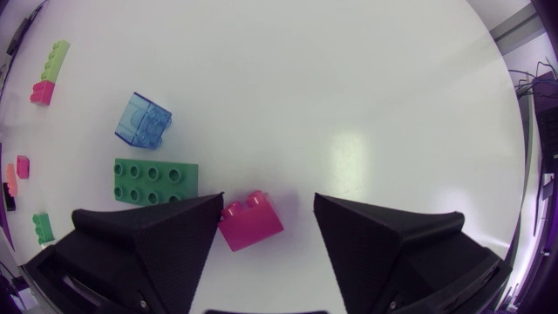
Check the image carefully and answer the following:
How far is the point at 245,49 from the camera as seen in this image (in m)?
0.14

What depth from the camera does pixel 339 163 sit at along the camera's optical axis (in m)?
0.13

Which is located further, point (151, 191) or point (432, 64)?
point (432, 64)

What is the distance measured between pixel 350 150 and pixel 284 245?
8.1 cm

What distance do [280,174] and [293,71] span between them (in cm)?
7.5

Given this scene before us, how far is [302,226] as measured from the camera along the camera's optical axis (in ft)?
0.42

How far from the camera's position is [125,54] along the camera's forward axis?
0.450 feet

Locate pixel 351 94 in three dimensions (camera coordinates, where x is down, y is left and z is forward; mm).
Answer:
(-39, -60, 138)

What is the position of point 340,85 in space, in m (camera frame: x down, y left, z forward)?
(-0.046, -0.052, 0.138)

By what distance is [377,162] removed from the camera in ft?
0.44

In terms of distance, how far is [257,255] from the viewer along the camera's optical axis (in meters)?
0.12

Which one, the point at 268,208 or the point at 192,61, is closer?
the point at 268,208

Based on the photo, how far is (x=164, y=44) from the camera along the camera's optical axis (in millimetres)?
138

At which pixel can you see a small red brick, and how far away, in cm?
(251, 221), 10.8 cm

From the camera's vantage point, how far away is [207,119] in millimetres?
133

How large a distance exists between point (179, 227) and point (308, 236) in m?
0.09

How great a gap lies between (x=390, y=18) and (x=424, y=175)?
160 mm
